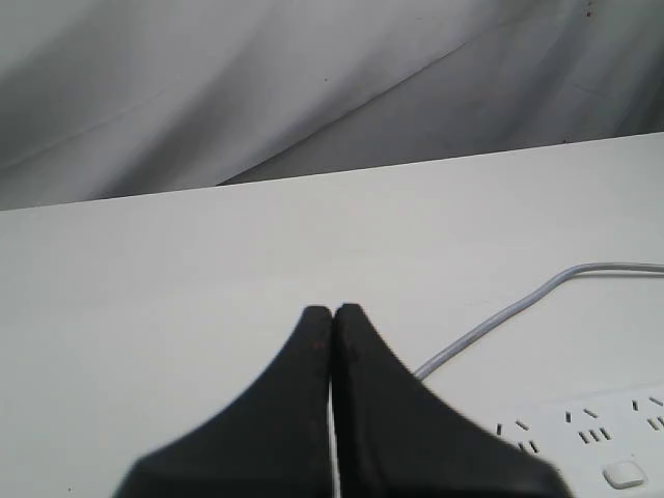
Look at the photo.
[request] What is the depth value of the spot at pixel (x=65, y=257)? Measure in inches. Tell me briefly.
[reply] Looks like 22.3 in.
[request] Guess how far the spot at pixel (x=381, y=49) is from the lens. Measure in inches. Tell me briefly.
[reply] Estimated at 36.7 in.
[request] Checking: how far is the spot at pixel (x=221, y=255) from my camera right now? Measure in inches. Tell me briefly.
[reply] 21.4 in.
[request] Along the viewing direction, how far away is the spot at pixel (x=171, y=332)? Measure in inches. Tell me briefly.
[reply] Roughly 17.0 in from the viewpoint.
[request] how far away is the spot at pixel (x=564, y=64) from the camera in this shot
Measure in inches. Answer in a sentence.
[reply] That's 40.8 in.
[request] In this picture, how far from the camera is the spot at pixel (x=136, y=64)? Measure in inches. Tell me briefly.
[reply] 33.3 in.
